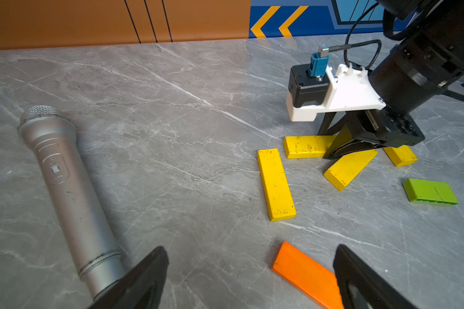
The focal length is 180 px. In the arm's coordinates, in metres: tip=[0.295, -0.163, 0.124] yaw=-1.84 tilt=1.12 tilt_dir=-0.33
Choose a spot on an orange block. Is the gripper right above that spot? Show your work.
Orange block: at (296, 267)
Going straight down, the gripper lands at: (239, 276)
Error right in the image ≈ 0.056 m
Error up in the image ≈ 0.006 m
Image right, in the arm's axes = (cos(yaw), sin(yaw)) = (cos(-1.84), sin(-1.84)) = (-0.266, -0.964)
Image up, in the arm's axes = (-sin(yaw), cos(yaw)) = (0.964, -0.266)
Move = error right · image right + error up · image up = 0.056 · (-0.266, -0.964) + 0.006 · (0.964, -0.266) = (-0.009, -0.056) m
New position = tip + move = (0.295, -0.163) + (-0.009, -0.056) = (0.286, -0.219) m
Distance to move = √((-0.009)² + (-0.056)²) = 0.057 m
Lined up (within 0.02 m)? 0.057 ≥ 0.02, so no
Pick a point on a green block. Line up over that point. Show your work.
Green block: at (424, 192)
Going straight down, the gripper lands at: (239, 276)
Error right in the image ≈ 0.249 m
Error up in the image ≈ 0.090 m
Image right, in the arm's axes = (cos(yaw), sin(yaw)) = (cos(-1.84), sin(-1.84)) = (-0.266, -0.964)
Image up, in the arm's axes = (-sin(yaw), cos(yaw)) = (0.964, -0.266)
Move = error right · image right + error up · image up = 0.249 · (-0.266, -0.964) + 0.090 · (0.964, -0.266) = (0.021, -0.264) m
New position = tip + move = (0.295, -0.163) + (0.021, -0.264) = (0.316, -0.427) m
Distance to move = √(0.021² + (-0.264)²) = 0.265 m
Lined up already (within 0.02 m)? 0.265 ≥ 0.02, so no
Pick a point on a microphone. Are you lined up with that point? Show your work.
Microphone: at (47, 131)
Going straight down, the gripper lands at: (239, 276)
Error right in the image ≈ -0.230 m
Error up in the image ≈ 0.126 m
Image right, in the arm's axes = (cos(yaw), sin(yaw)) = (cos(-1.84), sin(-1.84)) = (-0.266, -0.964)
Image up, in the arm's axes = (-sin(yaw), cos(yaw)) = (0.964, -0.266)
Move = error right · image right + error up · image up = -0.230 · (-0.266, -0.964) + 0.126 · (0.964, -0.266) = (0.183, 0.188) m
New position = tip + move = (0.295, -0.163) + (0.183, 0.188) = (0.478, 0.025) m
Distance to move = √(0.183² + 0.188²) = 0.262 m
Lined up (within 0.02 m)? 0.262 ≥ 0.02, so no
